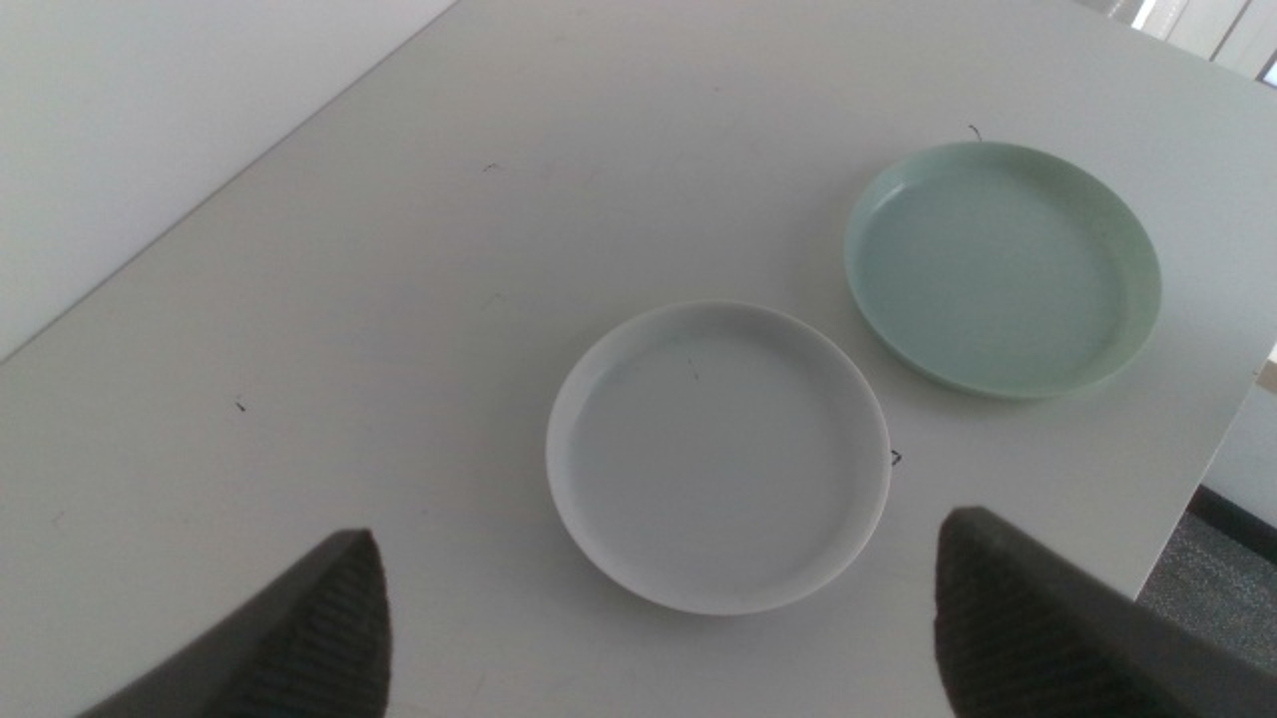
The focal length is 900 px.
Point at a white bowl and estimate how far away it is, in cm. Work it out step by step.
Location: (721, 457)
Opposite edges: (545, 459), (890, 459)
Span in pixels = 890 - 545 = 345 px
Actual span: about 18.8 cm
Distance = focal length * actual span / span in pixels = 900 * 18.8 / 345 = 49.0 cm
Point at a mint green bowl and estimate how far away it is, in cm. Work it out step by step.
Location: (1006, 268)
Opposite edges: (849, 220), (1153, 321)
Span in pixels = sqrt((1153 - 849)^2 + (321 - 220)^2) = 320 px
Actual span: about 18.8 cm
Distance = focal length * actual span / span in pixels = 900 * 18.8 / 320 = 52.9 cm
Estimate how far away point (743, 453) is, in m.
0.52
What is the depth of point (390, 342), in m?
0.58
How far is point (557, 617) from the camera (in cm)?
47.7
